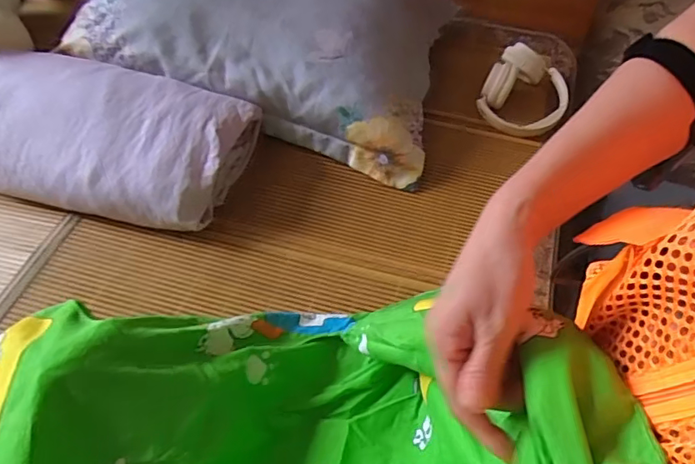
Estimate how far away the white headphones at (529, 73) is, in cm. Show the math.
Opposite edges: (547, 56), (502, 133)
Physical span ≈ 17.0 cm
Span in the image = √((547 − 502)² + (133 − 56)²) = 89 px
Focal length ≈ 530 px
Distance from the camera = focal length × physical span / span in the image = 530 × 17.0 / 89 = 101.2 cm
